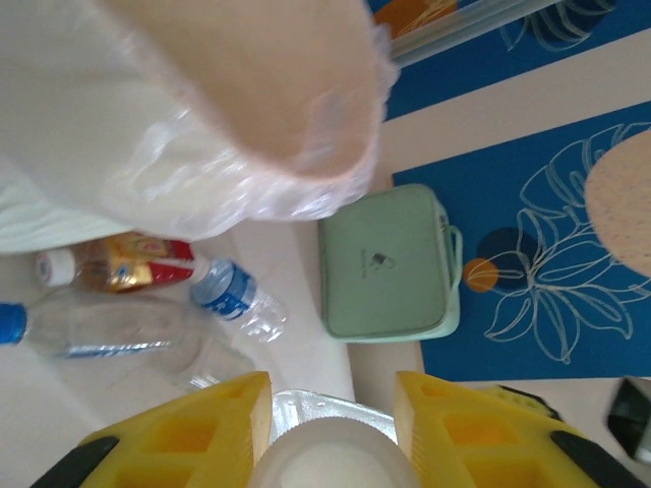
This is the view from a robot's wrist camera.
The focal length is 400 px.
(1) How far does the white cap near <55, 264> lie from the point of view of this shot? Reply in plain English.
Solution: The distance between the lens and the white cap near <55, 264> is 318 mm.
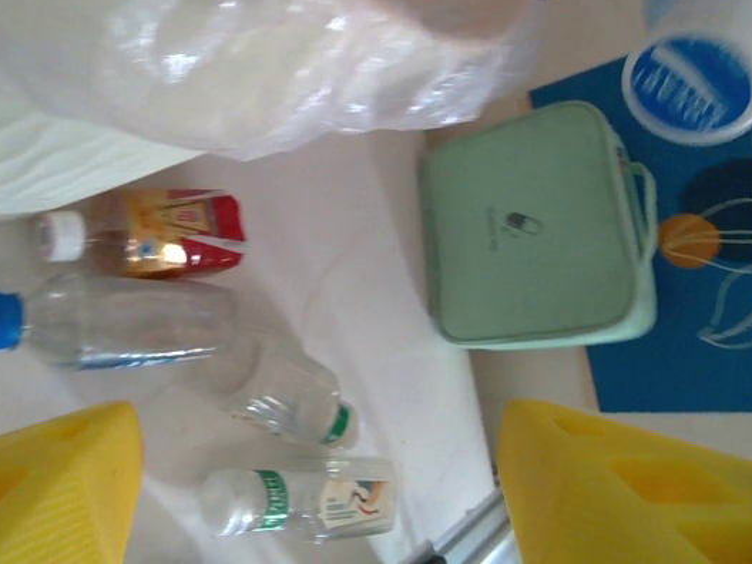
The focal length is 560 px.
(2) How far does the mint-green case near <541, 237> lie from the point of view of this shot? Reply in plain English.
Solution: The distance between the lens and the mint-green case near <541, 237> is 599 mm.
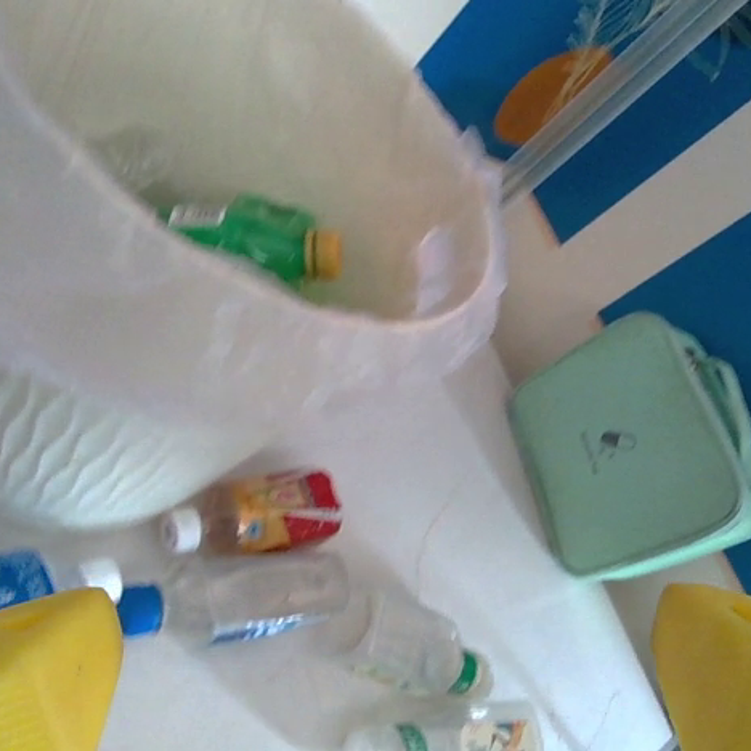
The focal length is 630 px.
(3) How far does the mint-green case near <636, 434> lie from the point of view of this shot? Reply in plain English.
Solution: The distance between the lens and the mint-green case near <636, 434> is 677 mm.
